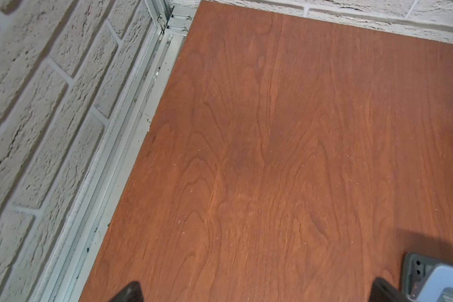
| hand lateral shift for the grey-blue hole punch at (443, 288) (cm; count right as positive) | 21 |
| remaining stroke from the gripper tips to the grey-blue hole punch at (443, 288) (cm) | 10 |
